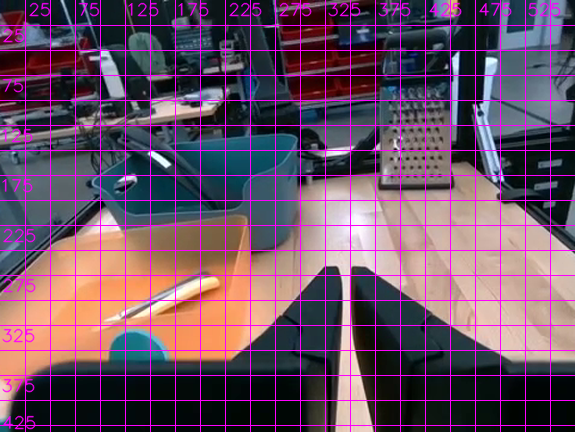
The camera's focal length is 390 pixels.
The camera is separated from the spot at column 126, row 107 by 238.8 cm.
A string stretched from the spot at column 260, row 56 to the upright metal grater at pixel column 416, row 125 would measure 31.4 cm.
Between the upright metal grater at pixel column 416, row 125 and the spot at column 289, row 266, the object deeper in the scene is the upright metal grater at pixel column 416, row 125.
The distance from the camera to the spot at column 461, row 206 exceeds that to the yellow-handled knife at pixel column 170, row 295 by 12.8 cm.
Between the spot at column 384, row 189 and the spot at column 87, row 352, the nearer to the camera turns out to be the spot at column 87, row 352.
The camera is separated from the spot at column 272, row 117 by 70.1 cm.
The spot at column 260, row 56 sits 72.7 cm from the camera.
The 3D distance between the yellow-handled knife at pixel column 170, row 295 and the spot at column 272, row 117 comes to 37.4 cm.
